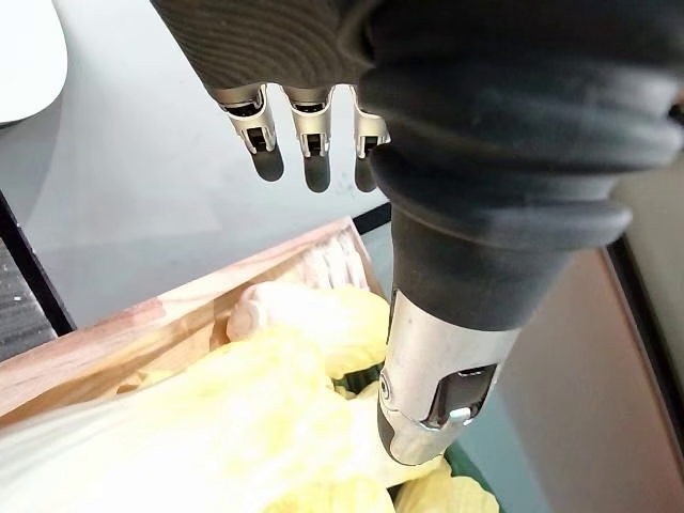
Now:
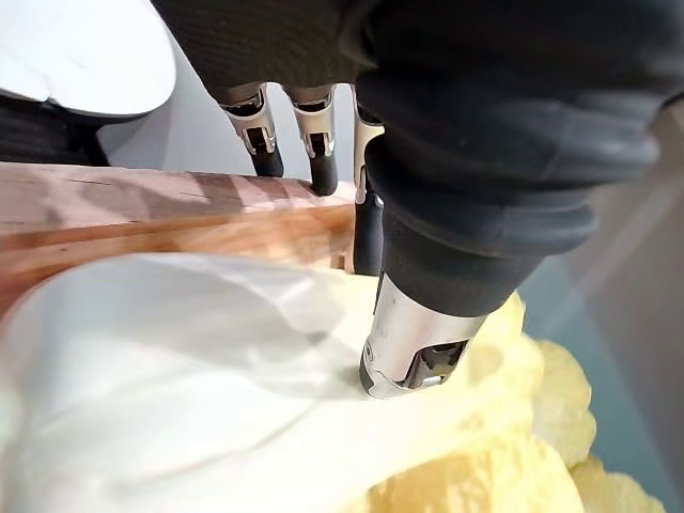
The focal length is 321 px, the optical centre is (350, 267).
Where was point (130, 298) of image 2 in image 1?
out of view
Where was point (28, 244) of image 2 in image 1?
out of view
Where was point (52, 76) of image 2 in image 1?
out of view
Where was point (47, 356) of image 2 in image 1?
out of view
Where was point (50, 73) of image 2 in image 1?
out of view
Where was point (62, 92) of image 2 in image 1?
out of view
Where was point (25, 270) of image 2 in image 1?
out of view
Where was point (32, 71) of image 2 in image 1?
out of view
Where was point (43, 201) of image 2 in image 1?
out of view
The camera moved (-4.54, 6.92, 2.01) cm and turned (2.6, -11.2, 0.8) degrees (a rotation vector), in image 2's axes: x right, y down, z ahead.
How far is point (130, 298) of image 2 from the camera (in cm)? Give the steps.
Same point in image 1: out of view, so can't triangulate
Depth: about 15.0 cm
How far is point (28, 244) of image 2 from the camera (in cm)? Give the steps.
Same point in image 1: out of view, so can't triangulate
Depth: about 12.2 cm
